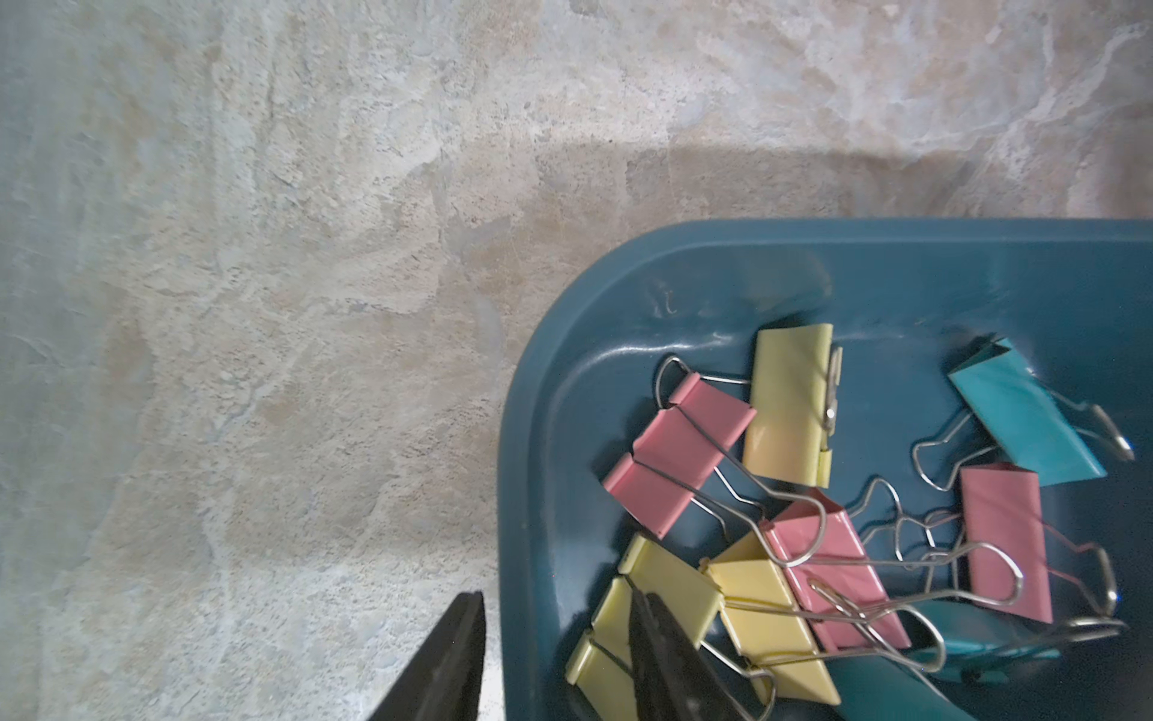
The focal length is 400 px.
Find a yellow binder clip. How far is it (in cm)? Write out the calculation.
Position in the image: (798, 356)
Edges: (784, 481), (801, 327)
Span in pixels = √((801 − 784)² + (481 − 327)²) = 155 px
Actual span ≈ 4.7 cm
Depth = focal length × actual span ÷ span in pixels = 400 × 4.7 ÷ 155 = 12.1 cm
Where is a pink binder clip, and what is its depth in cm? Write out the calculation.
Position in the image: (670, 446)
Edges: (630, 513), (722, 391)
Span in pixels = √((722 − 630)² + (513 − 391)²) = 153 px
Actual span ≈ 4.8 cm
Depth = focal length × actual span ÷ span in pixels = 400 × 4.8 ÷ 153 = 12.5 cm
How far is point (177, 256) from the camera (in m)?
0.122
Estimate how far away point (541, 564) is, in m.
0.133
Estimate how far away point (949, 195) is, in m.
0.166
